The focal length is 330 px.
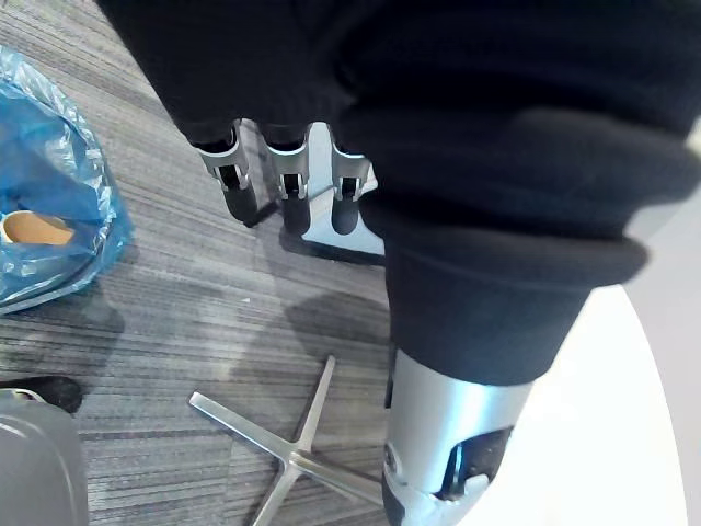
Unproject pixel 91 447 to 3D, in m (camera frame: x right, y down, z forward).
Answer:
(-0.404, 0.263, 0.500)

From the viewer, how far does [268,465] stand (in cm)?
62.7

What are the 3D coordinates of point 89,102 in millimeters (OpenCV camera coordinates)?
(-479, -303, 588)

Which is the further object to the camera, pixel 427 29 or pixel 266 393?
pixel 266 393

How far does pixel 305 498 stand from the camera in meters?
0.650

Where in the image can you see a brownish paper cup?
(32, 229)

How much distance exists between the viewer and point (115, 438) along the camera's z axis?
0.516 meters

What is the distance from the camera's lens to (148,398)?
0.549 m

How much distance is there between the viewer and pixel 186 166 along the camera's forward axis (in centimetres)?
67.8

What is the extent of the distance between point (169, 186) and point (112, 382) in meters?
0.364

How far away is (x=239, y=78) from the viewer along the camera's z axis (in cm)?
7.0

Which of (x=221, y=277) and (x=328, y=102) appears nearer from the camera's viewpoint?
(x=328, y=102)

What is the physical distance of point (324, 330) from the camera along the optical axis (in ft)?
2.592

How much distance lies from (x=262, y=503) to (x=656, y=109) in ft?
2.489

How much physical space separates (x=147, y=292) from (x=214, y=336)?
0.141m

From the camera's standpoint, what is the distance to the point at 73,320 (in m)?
0.517

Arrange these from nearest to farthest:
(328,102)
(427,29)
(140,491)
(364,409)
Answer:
(427,29) → (328,102) → (140,491) → (364,409)

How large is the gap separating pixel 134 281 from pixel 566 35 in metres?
0.683
